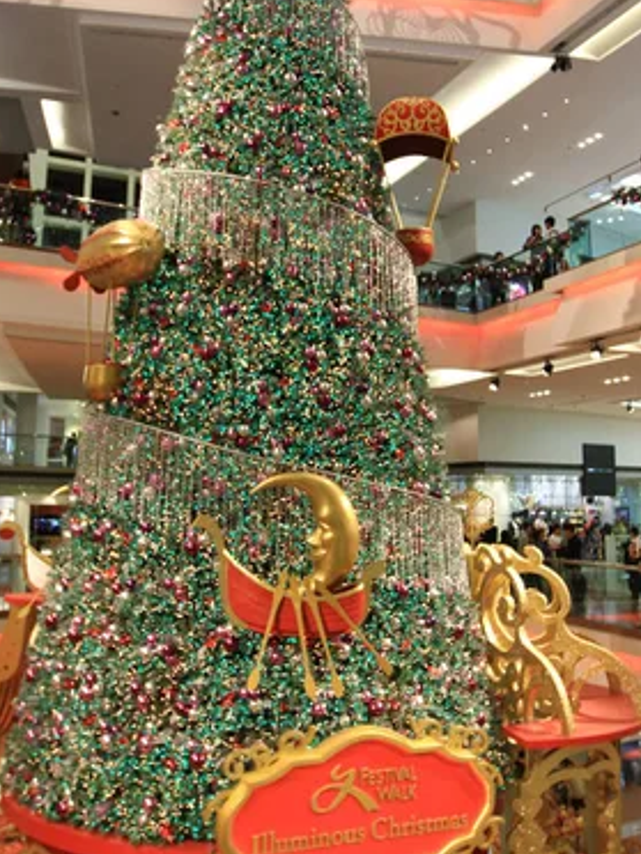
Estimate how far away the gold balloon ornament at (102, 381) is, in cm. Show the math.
Endpoints: (102, 360), (102, 404)
Physical size: about 14.7 cm
Size in the image = 404 - 360 = 44 px
Focal length: about 960 px
Distance = focal length * physical size / size in the image = 960 * 14.7 / 44 = 320.7 cm
